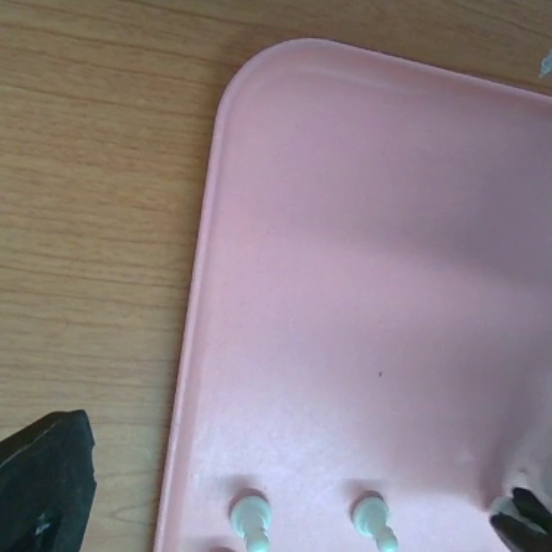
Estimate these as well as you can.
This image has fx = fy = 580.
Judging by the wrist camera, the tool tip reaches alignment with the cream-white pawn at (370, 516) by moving down.
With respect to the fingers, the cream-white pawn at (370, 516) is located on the right.
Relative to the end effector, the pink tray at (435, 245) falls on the right.
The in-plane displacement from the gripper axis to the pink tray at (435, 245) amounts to 4.0 cm right and 2.7 cm down.
